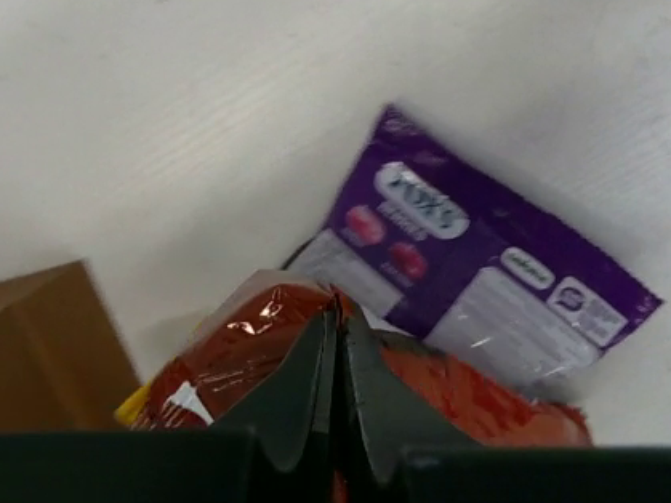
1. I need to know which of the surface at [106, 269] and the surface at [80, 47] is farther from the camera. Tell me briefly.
It's the surface at [106, 269].
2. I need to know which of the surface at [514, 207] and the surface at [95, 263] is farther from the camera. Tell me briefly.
It's the surface at [95, 263].
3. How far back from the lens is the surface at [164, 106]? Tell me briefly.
304 mm or so.
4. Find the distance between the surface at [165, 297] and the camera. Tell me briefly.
Close to 348 mm.
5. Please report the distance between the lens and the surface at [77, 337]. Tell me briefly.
The camera is 338 mm from the surface at [77, 337].
